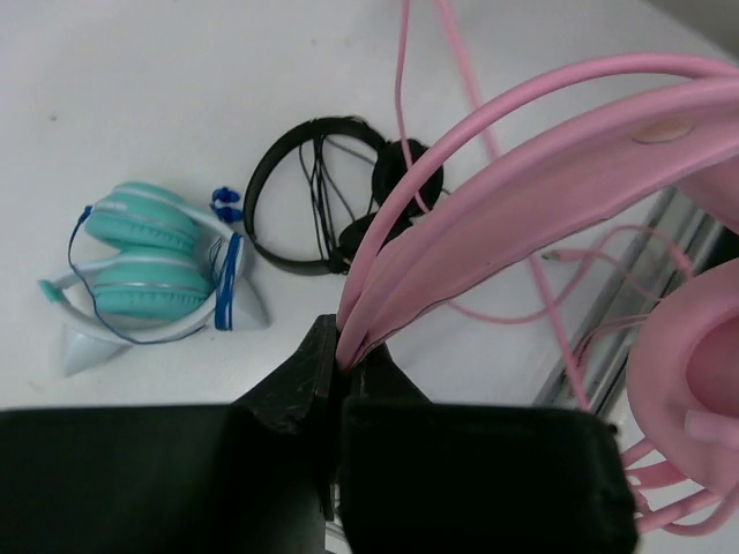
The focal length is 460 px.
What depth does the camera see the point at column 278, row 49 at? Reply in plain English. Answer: The depth of the point at column 278, row 49 is 48.7 cm.
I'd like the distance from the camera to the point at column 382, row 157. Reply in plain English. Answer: The point at column 382, row 157 appears at a camera distance of 44.9 cm.
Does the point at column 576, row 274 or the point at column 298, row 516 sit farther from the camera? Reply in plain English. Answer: In this photo, of the point at column 576, row 274 and the point at column 298, row 516, the more distant one is the point at column 576, row 274.
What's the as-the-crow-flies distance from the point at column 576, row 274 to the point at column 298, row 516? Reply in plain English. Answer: The segment joining the point at column 576, row 274 and the point at column 298, row 516 has a length of 45.4 cm.
